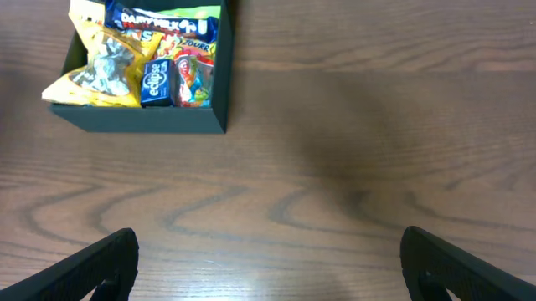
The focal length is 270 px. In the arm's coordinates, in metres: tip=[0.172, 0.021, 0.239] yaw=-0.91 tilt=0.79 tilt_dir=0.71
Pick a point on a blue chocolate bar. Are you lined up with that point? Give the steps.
Blue chocolate bar: pixel (159, 82)
Where the gripper would land, going straight down: (276, 251)
Offset right in the picture ≈ -0.145 m
Offset up in the picture ≈ 0.201 m
Picture right, in the arm's axes = (cos(yaw), sin(yaw)) = (cos(-0.91), sin(-0.91)) = (0.614, -0.790)
Picture up, in the arm's axes = (-sin(yaw), cos(yaw)) = (0.790, 0.614)
Move = offset right · picture right + offset up · picture up = -0.145 · (0.614, -0.790) + 0.201 · (0.790, 0.614) = (0.070, 0.238) m
New position = tip + move = (0.172, 0.021) + (0.070, 0.238) = (0.242, 0.259) m
Distance to move = √(0.070² + 0.238²) = 0.248 m
Lined up (within 0.02 m)? 0.248 ≥ 0.02, so no
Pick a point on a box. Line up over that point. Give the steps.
Box: pixel (155, 119)
Where the gripper would land, going straight down: (276, 251)
Offset right in the picture ≈ -0.148 m
Offset up in the picture ≈ 0.153 m
Picture right, in the arm's axes = (cos(yaw), sin(yaw)) = (cos(-0.91), sin(-0.91)) = (0.614, -0.790)
Picture up, in the arm's axes = (-sin(yaw), cos(yaw)) = (0.790, 0.614)
Move = offset right · picture right + offset up · picture up = -0.148 · (0.614, -0.790) + 0.153 · (0.790, 0.614) = (0.030, 0.211) m
New position = tip + move = (0.172, 0.021) + (0.030, 0.211) = (0.202, 0.232) m
Distance to move = √(0.030² + 0.211²) = 0.213 m
Already lined up (within 0.02 m)? 0.213 ≥ 0.02, so no
